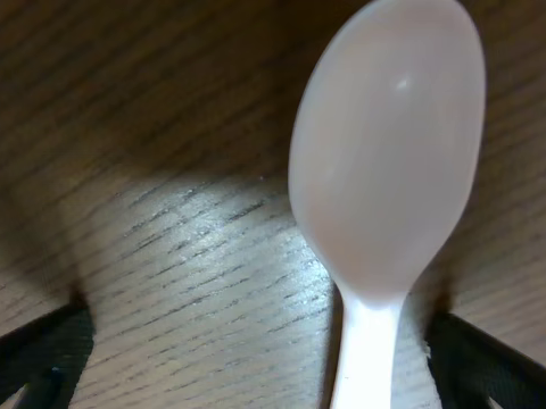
<question>As seen in the photo, which lies farther from the camera: the spot at pixel column 286, row 370 or the spot at pixel column 443, row 235? Reply in plain English.</question>
<answer>The spot at pixel column 286, row 370 is further.</answer>
<question>is the spot at pixel column 166, row 148 nearer to camera compared to the spot at pixel column 328, row 370</question>
<answer>yes</answer>
<question>I need the depth offset of the spot at pixel column 515, row 319 relative to the spot at pixel column 248, row 142, please. I need it in millimetres. Reply in plain English.</question>
<answer>The spot at pixel column 515, row 319 is 25 millimeters farther back.</answer>
<question>What distance separates the spot at pixel column 117, row 50 from the camera in millimetres? Reply in plain English.</question>
<answer>It's 63 millimeters away.</answer>
<question>dist the spot at pixel column 117, row 50 to the spot at pixel column 328, row 370 in millimetres? Reply in plain English.</question>
<answer>That's roughly 96 millimeters.</answer>
<question>Distance, the spot at pixel column 443, row 235 to the spot at pixel column 286, row 370 in millimetres? Reply in plain English.</question>
<answer>I'd say 58 millimeters.</answer>
